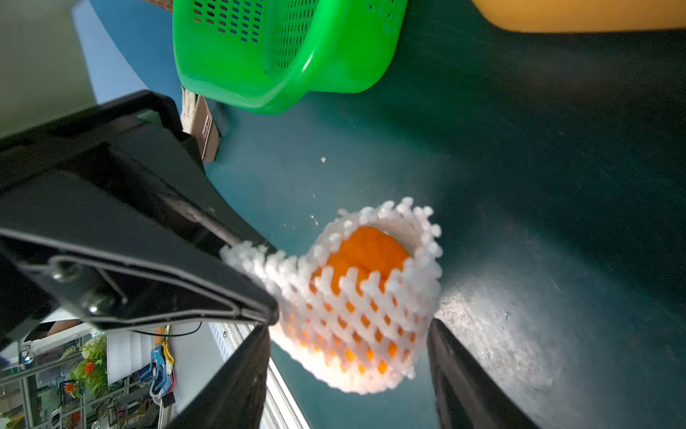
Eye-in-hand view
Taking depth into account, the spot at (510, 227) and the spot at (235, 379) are 6.1 in apart.
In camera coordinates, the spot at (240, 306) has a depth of 3.7 in.
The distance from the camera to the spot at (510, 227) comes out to 5.7 in.
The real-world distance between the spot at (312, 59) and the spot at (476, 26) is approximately 4.5 in.
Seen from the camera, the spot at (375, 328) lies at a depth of 3.6 in.
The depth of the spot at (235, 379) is 2.7 in.
